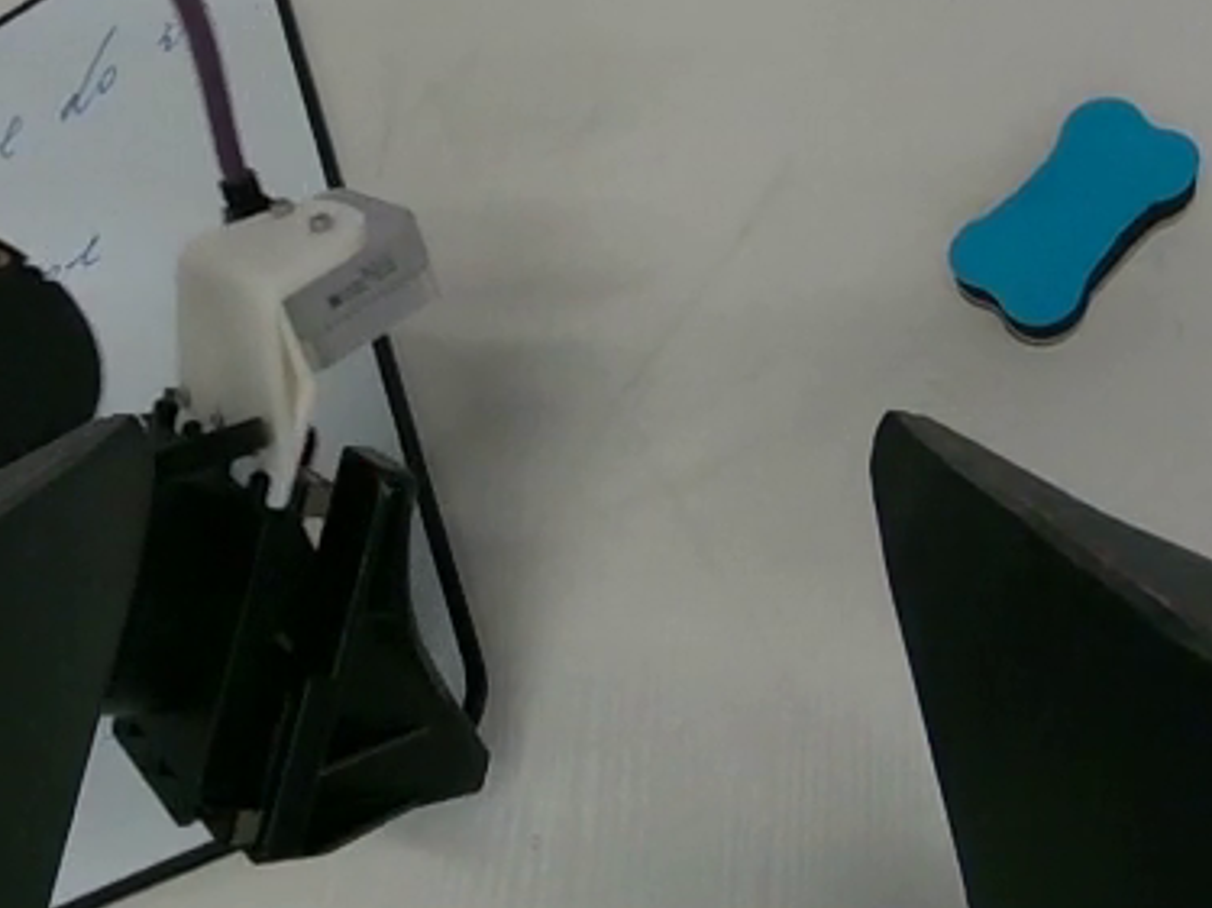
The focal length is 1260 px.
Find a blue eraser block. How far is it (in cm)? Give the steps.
Pixel: (1113, 179)
Endpoints: (992, 305), (1156, 127)
Span in pixels = √((1156 - 992)² + (305 - 127)²) = 242 px
Real span ≈ 7.2 cm
Distance from the camera = focal length · real span / span in pixels = 1260 · 7.2 / 242 = 37.5 cm
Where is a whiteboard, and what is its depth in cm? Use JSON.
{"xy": [50, 137], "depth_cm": 57.9}
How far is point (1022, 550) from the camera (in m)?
0.108
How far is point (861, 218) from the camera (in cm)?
40.5
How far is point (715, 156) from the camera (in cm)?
43.6
